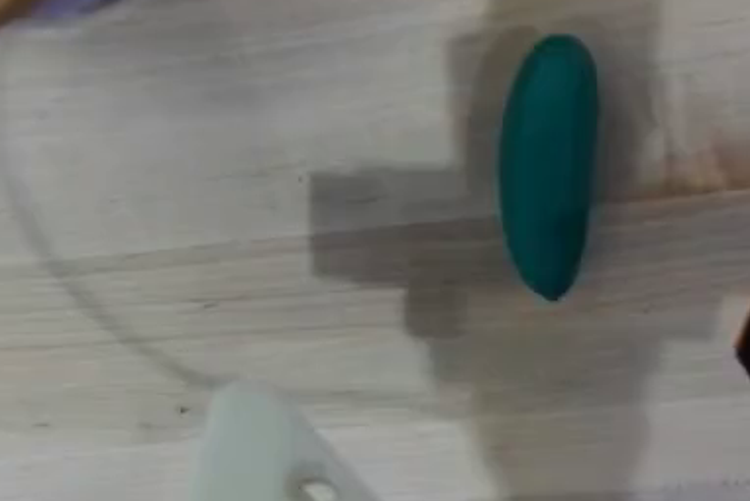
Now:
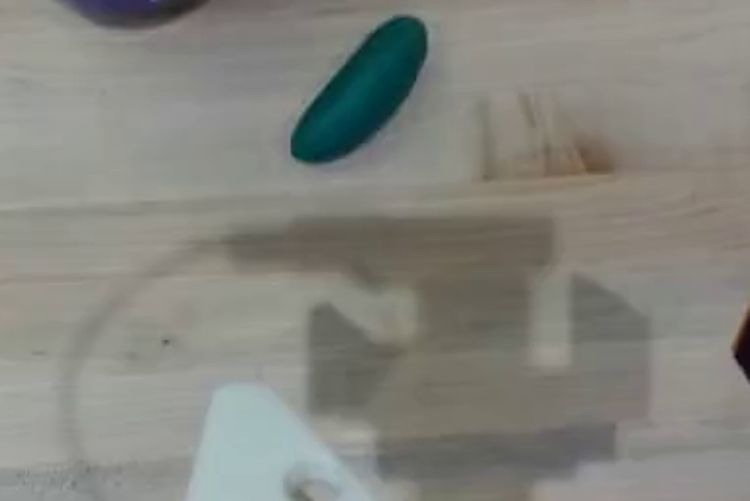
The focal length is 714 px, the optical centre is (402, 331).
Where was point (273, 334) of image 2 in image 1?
[310, 399]
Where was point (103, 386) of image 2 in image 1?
[121, 458]
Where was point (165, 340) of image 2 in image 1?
[183, 409]
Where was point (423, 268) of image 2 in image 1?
[495, 316]
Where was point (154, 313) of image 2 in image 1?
[164, 378]
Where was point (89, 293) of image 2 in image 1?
[83, 357]
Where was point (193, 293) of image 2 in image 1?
[207, 354]
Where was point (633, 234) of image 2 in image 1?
out of view
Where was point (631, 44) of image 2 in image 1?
out of view
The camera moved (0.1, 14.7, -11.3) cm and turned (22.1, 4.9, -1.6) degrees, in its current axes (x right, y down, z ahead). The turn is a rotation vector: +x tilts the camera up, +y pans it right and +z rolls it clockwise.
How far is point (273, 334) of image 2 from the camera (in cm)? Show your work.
In image 1: (310, 399)
Lens distortion: small
Without the rotation = (310, 399) rotated by (-22.1, -4.9, 1.6) degrees = (225, 703)
Shift in y = 703 - 334 = 369 px
Pixels from centre = 703 - 331 = 372 px
Depth = (focal length × move down - pixels from centre × move ahead) / shift = (714 × 14.7 - 372 × (-11.3)) / 369 = (10495.8 - (-4203.6)) / 369 = 14699.4 / 369 = 39.8 cm
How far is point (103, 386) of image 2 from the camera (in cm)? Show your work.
In image 1: (121, 458)
Lens distortion: small
Without the rotation = (121, 458) rotated by (-22.1, -4.9, 1.6) degrees = (-16, 783)
Shift in y = 783 - 386 = 397 px
Pixels from centre = 783 - 331 = 452 px
Depth = (focal length × move down - pixels from centre × move ahead) / shift = (714 × 14.7 - 452 × (-11.3)) / 397 = (10495.8 - (-5107.6)) / 397 = 15603.4 / 397 = 39.3 cm
